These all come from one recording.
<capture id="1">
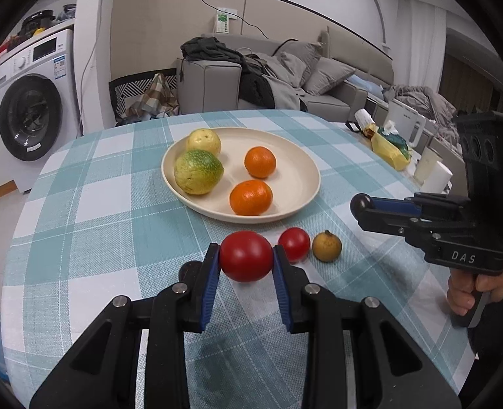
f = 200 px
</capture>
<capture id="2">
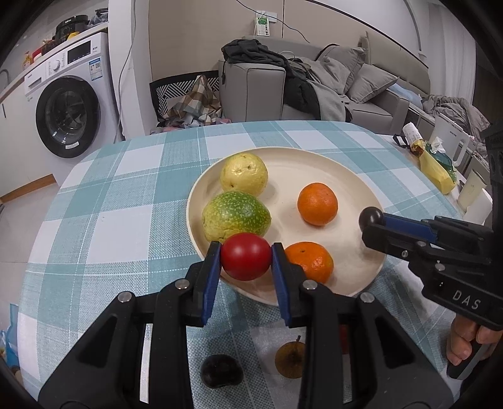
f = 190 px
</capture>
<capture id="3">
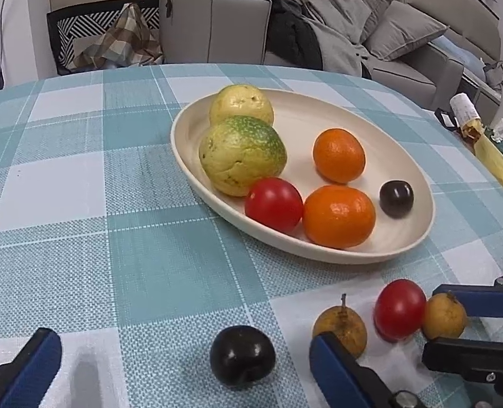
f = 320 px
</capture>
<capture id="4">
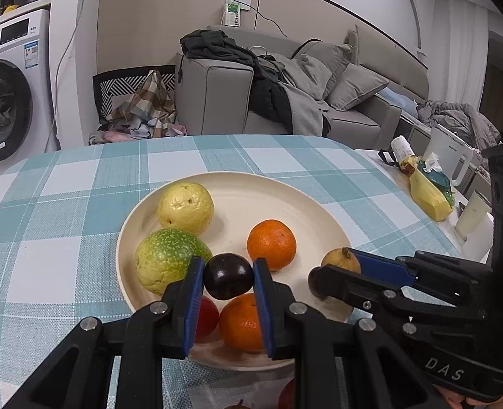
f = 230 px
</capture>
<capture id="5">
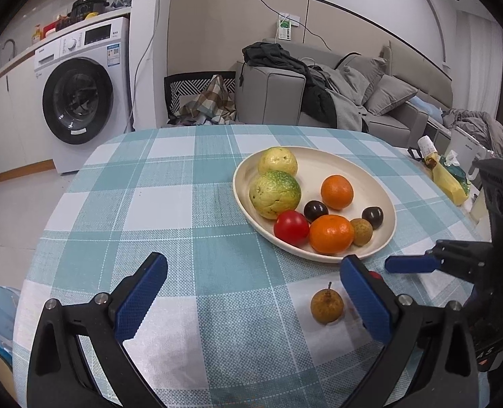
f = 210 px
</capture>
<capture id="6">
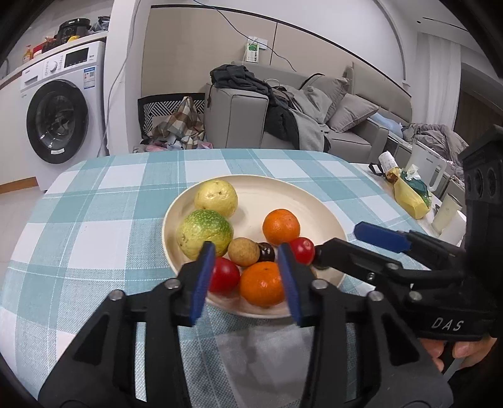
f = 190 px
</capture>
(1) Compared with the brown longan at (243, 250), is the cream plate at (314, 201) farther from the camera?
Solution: yep
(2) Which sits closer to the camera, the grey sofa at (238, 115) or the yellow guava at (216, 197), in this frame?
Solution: the yellow guava
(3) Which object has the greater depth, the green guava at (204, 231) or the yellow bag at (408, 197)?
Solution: the yellow bag
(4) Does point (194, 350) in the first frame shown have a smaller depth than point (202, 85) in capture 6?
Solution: yep
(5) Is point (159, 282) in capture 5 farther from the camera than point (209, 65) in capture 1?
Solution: nope
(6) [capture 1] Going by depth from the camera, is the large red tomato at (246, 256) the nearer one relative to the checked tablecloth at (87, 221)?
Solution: yep
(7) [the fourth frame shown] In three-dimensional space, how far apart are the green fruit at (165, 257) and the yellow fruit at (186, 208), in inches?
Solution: 2.0 inches
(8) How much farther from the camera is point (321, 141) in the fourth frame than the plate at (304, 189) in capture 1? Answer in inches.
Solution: 8.7 inches
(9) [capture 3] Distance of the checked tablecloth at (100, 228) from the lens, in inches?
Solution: 6.4 inches
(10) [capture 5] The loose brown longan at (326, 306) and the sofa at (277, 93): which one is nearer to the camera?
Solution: the loose brown longan
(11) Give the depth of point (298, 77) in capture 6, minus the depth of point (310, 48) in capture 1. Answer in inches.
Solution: 14.0 inches
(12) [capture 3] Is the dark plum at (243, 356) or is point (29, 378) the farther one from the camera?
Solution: the dark plum at (243, 356)
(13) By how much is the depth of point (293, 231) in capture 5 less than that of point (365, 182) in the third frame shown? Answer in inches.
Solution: 2.9 inches
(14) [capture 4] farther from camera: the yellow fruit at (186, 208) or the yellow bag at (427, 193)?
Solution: the yellow bag
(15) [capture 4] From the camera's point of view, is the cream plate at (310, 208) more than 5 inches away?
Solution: yep
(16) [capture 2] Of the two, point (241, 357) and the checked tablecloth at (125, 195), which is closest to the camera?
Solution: point (241, 357)
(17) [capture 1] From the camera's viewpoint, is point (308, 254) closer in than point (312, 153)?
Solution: yep
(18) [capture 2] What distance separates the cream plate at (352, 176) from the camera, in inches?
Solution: 8.2 inches
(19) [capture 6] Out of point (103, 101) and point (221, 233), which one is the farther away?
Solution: point (103, 101)
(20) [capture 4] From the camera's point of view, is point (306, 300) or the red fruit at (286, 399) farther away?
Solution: point (306, 300)
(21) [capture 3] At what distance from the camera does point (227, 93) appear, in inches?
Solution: 8.4 inches
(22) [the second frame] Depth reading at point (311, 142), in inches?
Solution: 12.7 inches
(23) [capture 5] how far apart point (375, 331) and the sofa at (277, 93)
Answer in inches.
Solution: 36.0 inches
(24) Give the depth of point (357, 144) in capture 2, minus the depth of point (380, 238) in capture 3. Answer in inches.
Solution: 5.3 inches
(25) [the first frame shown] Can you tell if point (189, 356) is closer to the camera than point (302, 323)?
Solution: nope
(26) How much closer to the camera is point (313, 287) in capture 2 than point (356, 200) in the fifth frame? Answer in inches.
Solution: 6.9 inches
